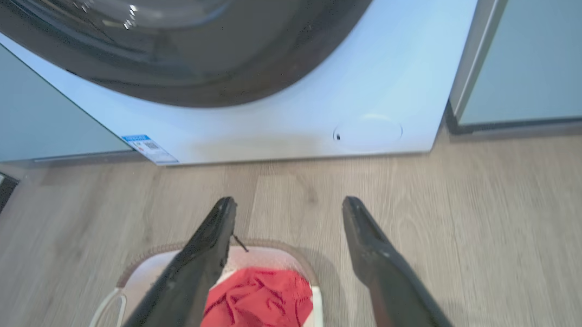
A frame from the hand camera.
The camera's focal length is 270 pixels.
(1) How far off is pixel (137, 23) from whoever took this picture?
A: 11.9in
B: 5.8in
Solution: A: 11.9in
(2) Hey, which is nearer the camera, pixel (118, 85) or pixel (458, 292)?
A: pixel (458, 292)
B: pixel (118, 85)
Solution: B: pixel (118, 85)
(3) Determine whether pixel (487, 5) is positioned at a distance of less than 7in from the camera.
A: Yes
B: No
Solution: B: No
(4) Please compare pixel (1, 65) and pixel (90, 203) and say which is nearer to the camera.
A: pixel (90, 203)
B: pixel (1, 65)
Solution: B: pixel (1, 65)
